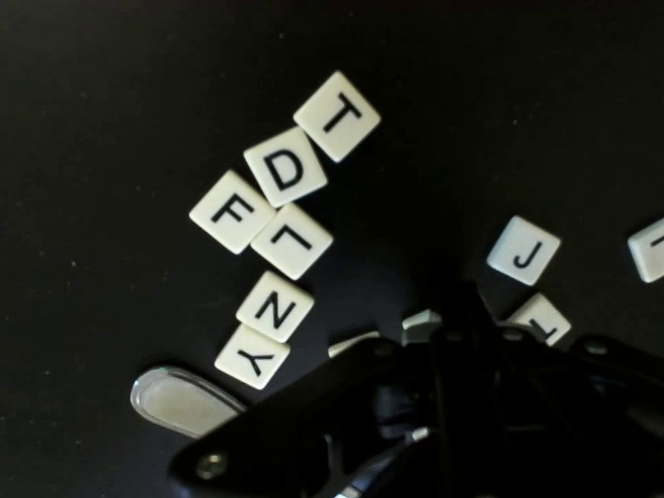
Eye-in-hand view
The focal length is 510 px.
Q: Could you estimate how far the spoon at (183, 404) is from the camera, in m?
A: 0.179 m.
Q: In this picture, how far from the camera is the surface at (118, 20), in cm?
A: 14.0 cm.
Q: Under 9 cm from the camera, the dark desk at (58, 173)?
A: No.
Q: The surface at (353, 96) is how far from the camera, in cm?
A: 14.9 cm.
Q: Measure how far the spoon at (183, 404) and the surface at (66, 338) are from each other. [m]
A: 0.043 m.
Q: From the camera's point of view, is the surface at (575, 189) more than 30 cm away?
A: No.
